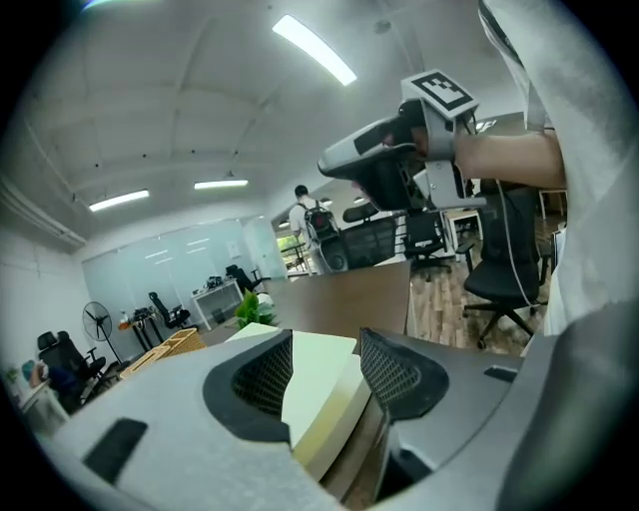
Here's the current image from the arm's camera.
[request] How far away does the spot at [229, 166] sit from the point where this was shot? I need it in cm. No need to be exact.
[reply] Approximately 307cm
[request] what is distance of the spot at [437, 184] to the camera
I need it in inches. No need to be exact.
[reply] Approximately 5in
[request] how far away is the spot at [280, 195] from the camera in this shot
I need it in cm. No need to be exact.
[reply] Approximately 433cm
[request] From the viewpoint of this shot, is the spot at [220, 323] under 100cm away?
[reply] No
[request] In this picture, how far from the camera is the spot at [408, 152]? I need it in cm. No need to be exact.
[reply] Approximately 12cm
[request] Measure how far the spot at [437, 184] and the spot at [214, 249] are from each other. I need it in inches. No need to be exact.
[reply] Approximately 177in
